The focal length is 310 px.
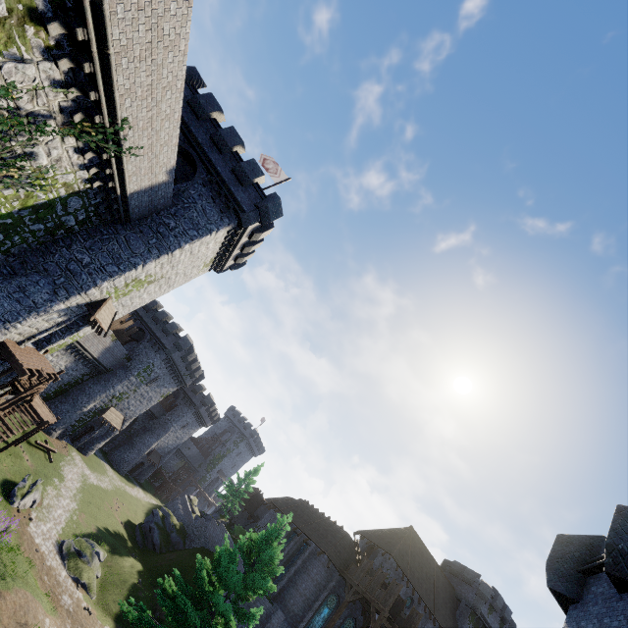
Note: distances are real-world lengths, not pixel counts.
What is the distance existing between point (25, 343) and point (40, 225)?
721 cm

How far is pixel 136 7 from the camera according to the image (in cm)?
832

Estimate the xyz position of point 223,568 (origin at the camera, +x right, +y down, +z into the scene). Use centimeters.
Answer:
(-414, 1163, 1434)

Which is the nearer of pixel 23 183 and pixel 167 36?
pixel 167 36

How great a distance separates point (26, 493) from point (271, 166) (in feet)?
97.1

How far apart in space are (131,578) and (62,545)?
7839 mm

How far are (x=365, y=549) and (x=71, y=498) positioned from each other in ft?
110

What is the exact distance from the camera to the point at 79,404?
114ft

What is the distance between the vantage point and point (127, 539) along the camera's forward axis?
1336 inches

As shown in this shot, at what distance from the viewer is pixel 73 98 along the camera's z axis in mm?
10070

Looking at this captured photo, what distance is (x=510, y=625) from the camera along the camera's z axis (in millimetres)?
41906

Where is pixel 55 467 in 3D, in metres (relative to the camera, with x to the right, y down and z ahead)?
(-24.61, 14.62, 29.89)

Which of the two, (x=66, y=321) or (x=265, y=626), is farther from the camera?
(x=265, y=626)

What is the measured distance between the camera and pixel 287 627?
27.4 m

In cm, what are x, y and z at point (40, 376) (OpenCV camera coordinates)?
(-1553, 354, 1784)

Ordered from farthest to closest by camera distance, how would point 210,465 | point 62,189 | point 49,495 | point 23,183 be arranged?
point 210,465 > point 49,495 > point 62,189 > point 23,183

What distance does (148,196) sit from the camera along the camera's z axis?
16.8 meters

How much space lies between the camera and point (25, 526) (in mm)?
20156

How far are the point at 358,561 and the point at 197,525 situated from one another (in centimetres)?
2183

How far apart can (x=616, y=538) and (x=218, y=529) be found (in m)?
40.5

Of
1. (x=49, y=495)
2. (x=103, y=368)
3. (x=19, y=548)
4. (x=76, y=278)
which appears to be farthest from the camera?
(x=103, y=368)

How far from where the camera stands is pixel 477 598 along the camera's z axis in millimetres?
41094

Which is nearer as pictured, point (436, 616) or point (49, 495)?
point (49, 495)
